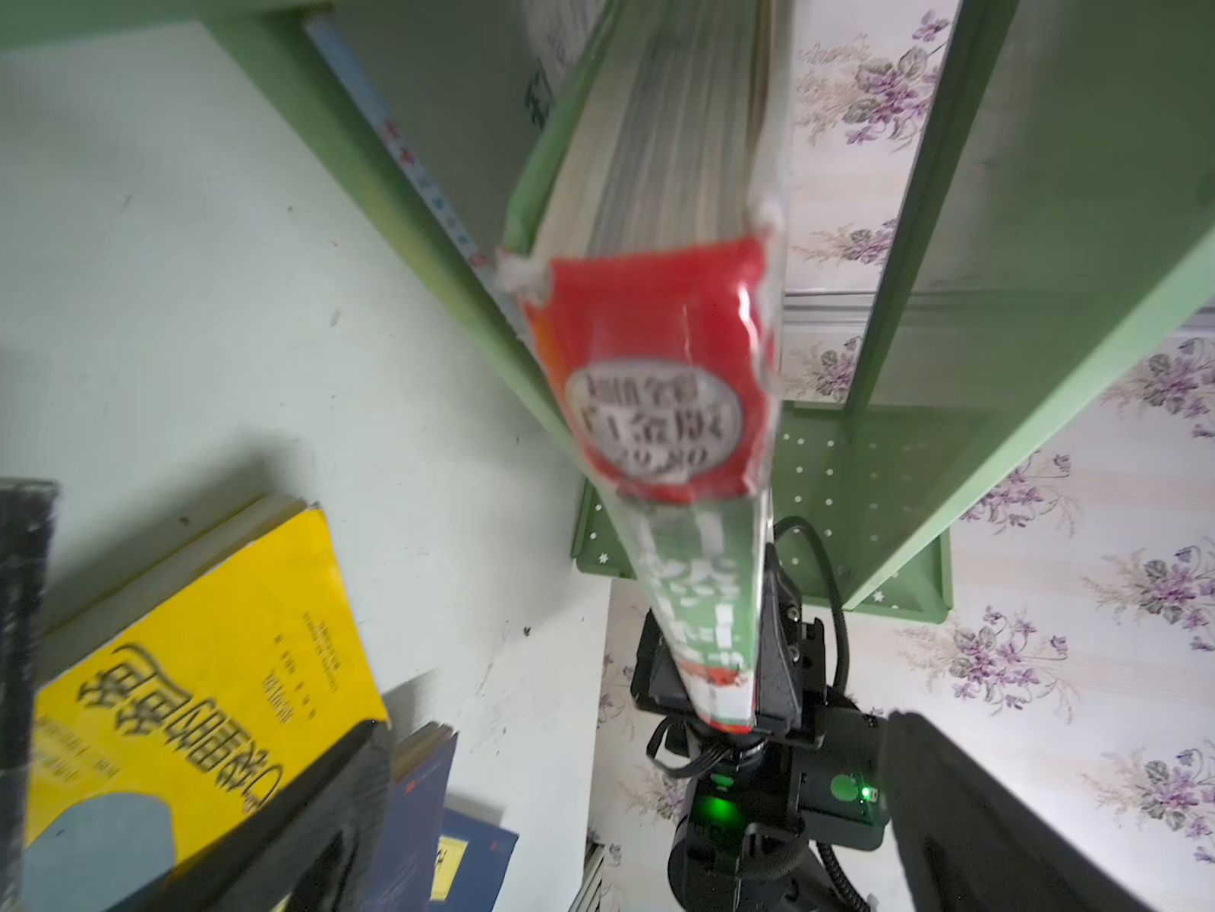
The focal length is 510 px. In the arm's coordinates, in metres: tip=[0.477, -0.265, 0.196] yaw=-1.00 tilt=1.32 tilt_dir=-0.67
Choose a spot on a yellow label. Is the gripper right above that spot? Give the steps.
Yellow label: pixel (450, 847)
Spot straight below the gripper: (6, 620)
Error right in the picture ~ 0.169 m
Error up in the picture ~ -0.225 m
Picture right, in the arm's axes = (cos(yaw), sin(yaw)) = (cos(-1.00), sin(-1.00)) = (0.540, -0.841)
Picture up, in the arm's axes = (-sin(yaw), cos(yaw)) = (0.841, 0.540)
Move = error right * picture right + error up * picture up = 0.169 * (0.540, -0.841) + (-0.225) * (0.841, 0.540) = (-0.098, -0.264) m
Target = tip + move = (0.477, -0.265) + (-0.098, -0.264) = (0.379, -0.529) m
Distance to move = sqrt((-0.098)**2 + (-0.264)**2) = 0.282 m
Lined up (within 0.02 m)? 0.282 >= 0.02, so no
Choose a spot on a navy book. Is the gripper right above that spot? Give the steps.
Navy book: pixel (400, 875)
Spot straight below the gripper: (6, 620)
Error right in the picture ~ 0.115 m
Error up in the picture ~ -0.188 m
Picture right, in the arm's axes = (cos(yaw), sin(yaw)) = (cos(-1.00), sin(-1.00)) = (0.540, -0.841)
Picture up, in the arm's axes = (-sin(yaw), cos(yaw)) = (0.841, 0.540)
Move = error right * picture right + error up * picture up = 0.115 * (0.540, -0.841) + (-0.188) * (0.841, 0.540) = (-0.096, -0.198) m
Target = tip + move = (0.477, -0.265) + (-0.096, -0.198) = (0.381, -0.463) m
Distance to move = sqrt((-0.096)**2 + (-0.198)**2) = 0.220 m
Lined up (within 0.02 m)? 0.220 >= 0.02, so no
